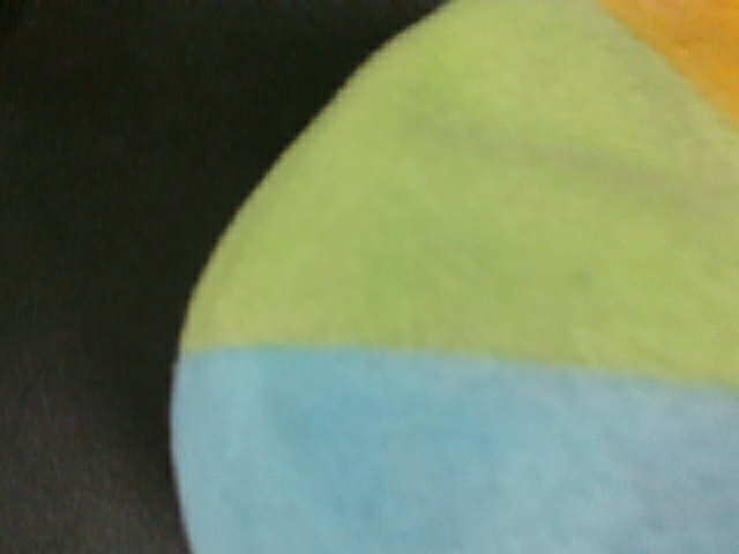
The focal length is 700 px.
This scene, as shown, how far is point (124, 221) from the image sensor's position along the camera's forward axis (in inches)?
5.37

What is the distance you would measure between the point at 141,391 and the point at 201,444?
0.082m

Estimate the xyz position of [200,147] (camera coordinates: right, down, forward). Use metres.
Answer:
(-0.033, -0.025, 0.136)

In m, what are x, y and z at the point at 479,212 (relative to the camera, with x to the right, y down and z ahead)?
(0.008, -0.005, 0.048)

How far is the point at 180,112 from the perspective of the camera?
0.448 ft

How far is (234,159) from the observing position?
5.36 inches

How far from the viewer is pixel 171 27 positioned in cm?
13.7

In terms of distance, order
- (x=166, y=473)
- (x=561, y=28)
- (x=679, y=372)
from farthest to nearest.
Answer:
(x=166, y=473) > (x=561, y=28) > (x=679, y=372)

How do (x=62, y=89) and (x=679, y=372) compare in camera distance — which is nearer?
(x=679, y=372)

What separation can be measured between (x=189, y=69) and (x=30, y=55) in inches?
1.22

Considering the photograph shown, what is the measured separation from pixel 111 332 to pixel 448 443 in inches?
4.27

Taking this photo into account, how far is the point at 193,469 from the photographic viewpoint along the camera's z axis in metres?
0.062

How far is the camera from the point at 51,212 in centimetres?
13.7

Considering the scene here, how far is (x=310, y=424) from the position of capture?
49 mm

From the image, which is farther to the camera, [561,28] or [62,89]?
[62,89]

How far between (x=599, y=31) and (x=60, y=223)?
4.38 inches

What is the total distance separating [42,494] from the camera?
0.441 feet

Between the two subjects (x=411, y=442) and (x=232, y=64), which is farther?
(x=232, y=64)

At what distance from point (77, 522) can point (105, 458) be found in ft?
0.042

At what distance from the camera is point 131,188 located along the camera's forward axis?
13.7 centimetres

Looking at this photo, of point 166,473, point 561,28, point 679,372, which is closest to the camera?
point 679,372

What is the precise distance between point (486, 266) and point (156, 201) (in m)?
0.104

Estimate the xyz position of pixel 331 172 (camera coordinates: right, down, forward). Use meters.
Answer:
(-0.003, -0.009, 0.058)
